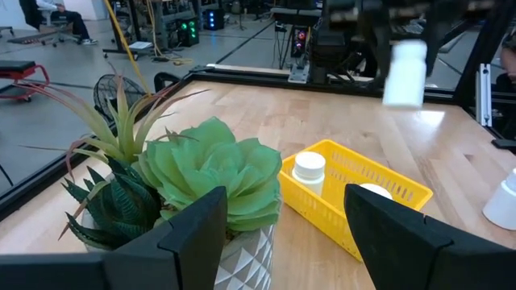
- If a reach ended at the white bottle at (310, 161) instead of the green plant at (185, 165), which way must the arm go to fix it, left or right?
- left
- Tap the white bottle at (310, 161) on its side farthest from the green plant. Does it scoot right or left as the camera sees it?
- left
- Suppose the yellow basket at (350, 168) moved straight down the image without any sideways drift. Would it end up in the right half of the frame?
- yes
